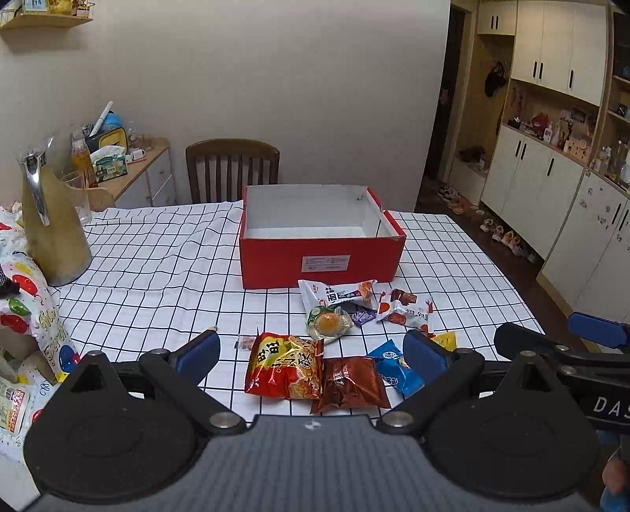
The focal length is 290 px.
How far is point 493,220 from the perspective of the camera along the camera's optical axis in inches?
92.08

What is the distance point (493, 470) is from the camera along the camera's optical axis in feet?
0.12

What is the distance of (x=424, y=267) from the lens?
604 mm

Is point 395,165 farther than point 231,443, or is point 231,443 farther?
point 395,165

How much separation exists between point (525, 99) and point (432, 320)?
275.4 centimetres

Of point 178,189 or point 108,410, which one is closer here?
point 108,410

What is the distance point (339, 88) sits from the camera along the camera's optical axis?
1.15 meters

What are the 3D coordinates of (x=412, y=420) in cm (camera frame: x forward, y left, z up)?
(5.9, -2.4, -3.7)

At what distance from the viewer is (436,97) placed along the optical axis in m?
1.20

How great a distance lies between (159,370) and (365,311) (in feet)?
1.40

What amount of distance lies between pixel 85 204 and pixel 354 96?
3.770 feet

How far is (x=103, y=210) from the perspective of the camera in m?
0.71

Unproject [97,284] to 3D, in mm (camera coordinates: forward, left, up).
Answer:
(476, 429, -43)

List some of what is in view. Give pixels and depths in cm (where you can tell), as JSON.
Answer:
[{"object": "gold thermos jug", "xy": [53, 221]}, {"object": "red-yellow bag", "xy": [286, 366], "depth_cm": 34.1}, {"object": "blue packet", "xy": [396, 368], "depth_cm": 36.5}, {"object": "glass", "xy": [77, 193]}, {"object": "wooden chair", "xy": [232, 149], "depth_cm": 121.2}, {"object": "table", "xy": [158, 268], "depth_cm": 52.9}]

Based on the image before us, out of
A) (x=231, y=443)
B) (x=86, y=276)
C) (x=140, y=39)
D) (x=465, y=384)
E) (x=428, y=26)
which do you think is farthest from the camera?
(x=428, y=26)

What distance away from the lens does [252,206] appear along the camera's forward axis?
632 mm

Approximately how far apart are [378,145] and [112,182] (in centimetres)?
116.9

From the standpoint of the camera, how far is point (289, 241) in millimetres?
453
